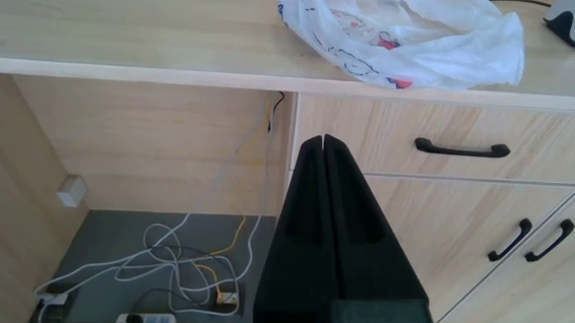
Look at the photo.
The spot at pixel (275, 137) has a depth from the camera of 1030 millimetres.
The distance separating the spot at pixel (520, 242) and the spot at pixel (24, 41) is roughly 801 millimetres.
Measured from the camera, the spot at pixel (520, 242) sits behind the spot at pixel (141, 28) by 169 millimetres.
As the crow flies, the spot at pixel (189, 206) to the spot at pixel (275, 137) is 472 millimetres.
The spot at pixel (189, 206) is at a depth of 1266 millimetres.
